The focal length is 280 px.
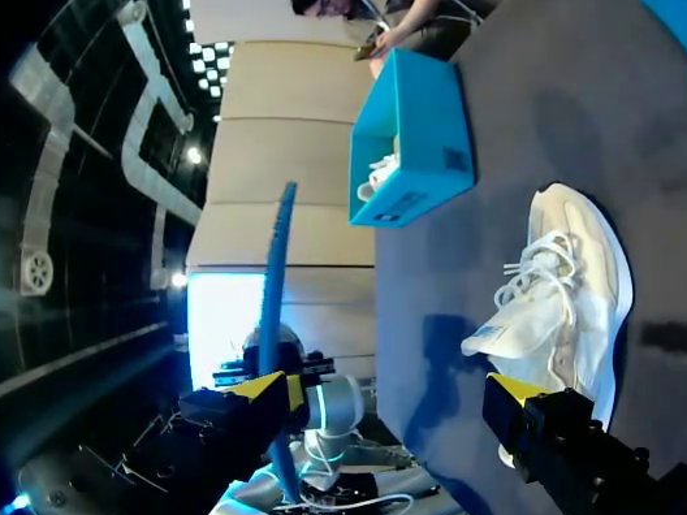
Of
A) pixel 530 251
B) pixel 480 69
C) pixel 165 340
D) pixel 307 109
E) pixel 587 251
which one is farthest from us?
pixel 165 340

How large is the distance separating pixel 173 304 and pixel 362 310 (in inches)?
183.04

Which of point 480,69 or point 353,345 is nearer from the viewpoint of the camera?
point 480,69

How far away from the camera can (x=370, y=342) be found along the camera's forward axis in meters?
2.148

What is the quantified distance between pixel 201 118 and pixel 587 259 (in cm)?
655.8

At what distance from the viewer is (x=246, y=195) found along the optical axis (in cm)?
225.6

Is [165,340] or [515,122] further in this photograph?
[165,340]

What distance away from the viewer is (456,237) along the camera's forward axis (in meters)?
0.477

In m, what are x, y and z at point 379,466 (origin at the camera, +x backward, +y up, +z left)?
(-2.096, -2.034, -0.270)

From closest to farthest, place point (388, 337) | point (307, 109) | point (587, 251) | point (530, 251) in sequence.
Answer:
point (587, 251) < point (530, 251) < point (388, 337) < point (307, 109)

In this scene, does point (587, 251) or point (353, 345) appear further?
point (353, 345)

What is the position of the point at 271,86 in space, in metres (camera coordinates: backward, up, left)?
(-2.157, 1.601, 0.735)

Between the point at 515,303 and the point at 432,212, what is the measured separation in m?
0.408

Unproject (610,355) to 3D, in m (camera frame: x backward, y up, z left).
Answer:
(-0.153, -0.090, -0.251)

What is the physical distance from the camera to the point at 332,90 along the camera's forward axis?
2.268 metres

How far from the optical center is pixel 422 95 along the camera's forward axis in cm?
41.8

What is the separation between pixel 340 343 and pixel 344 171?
1.501m

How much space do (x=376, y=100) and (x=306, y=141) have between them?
1912mm

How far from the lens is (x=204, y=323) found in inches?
67.09

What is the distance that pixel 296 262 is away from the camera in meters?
1.971

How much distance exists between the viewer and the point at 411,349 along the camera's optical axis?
65.0 centimetres

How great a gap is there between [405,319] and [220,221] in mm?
1893

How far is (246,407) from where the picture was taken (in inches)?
3.14
